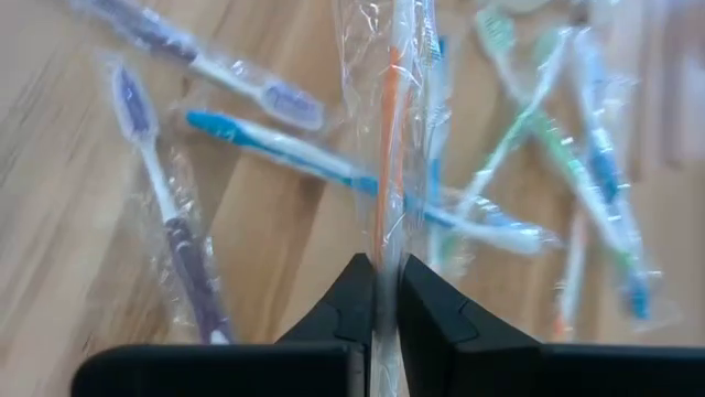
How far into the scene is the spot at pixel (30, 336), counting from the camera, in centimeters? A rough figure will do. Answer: Approximately 13 centimeters.
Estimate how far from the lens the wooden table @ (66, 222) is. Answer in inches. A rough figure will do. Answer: 5 inches from the camera.
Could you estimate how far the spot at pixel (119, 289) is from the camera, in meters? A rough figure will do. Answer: 0.14 meters.
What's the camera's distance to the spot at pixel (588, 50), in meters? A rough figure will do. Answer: Depth: 0.24 meters.
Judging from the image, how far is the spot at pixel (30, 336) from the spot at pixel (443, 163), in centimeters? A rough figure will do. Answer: I'd say 20 centimeters.
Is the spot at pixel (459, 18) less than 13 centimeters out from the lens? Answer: no
